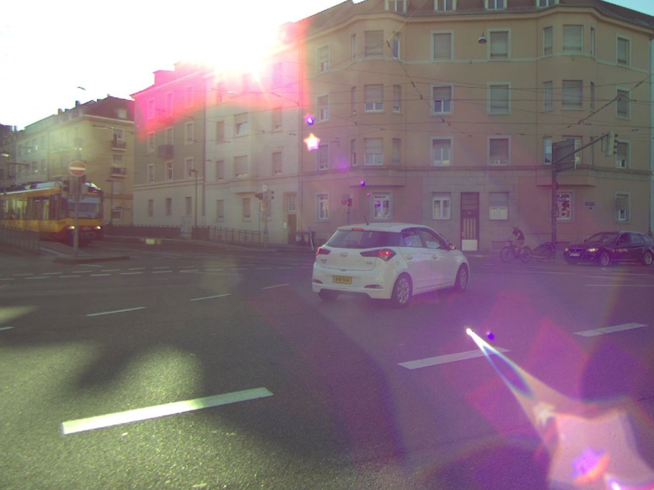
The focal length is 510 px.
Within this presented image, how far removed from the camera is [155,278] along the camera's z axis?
1229 centimetres

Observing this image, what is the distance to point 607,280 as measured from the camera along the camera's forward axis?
39.0 feet

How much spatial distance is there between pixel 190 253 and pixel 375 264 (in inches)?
551

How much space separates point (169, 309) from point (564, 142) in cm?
2634

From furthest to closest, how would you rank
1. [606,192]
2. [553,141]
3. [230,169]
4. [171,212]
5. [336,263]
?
[171,212]
[230,169]
[606,192]
[553,141]
[336,263]

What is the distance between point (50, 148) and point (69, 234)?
56.0 meters

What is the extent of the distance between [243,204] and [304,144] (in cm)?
918

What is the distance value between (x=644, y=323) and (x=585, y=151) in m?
26.9

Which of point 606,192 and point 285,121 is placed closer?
point 606,192

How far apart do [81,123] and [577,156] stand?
206ft

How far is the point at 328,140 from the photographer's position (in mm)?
35946

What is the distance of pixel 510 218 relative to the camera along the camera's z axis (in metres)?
31.9

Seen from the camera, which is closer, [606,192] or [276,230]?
[606,192]

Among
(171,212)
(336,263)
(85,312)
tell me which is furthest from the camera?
(171,212)

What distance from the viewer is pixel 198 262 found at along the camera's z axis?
16.7 meters

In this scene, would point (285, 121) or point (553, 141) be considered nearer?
point (553, 141)

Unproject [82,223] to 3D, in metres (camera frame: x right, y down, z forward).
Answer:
(-13.51, -1.23, 30.86)

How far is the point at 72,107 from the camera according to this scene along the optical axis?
251ft

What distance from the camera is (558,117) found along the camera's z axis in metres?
30.3

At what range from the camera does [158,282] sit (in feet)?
38.3

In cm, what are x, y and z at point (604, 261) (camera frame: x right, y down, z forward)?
(1020, 63, 1786)

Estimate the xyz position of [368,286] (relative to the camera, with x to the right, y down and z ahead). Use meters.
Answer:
(0.70, 0.65, 8.56)

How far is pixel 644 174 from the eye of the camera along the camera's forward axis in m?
33.1
